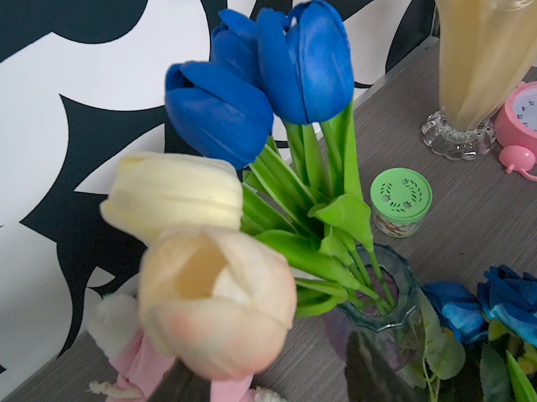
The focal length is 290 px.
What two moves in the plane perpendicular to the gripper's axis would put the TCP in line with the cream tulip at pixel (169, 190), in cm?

3.1cm to the left / 4.8cm up

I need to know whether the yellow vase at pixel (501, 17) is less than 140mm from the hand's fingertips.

no

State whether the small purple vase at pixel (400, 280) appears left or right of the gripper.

right

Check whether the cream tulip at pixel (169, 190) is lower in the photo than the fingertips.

no

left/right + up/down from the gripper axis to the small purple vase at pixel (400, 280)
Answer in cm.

9.0cm to the right / 6.2cm down

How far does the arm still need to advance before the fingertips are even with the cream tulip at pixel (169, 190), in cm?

about 1.5cm

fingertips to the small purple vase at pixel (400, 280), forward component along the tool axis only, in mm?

about 94mm

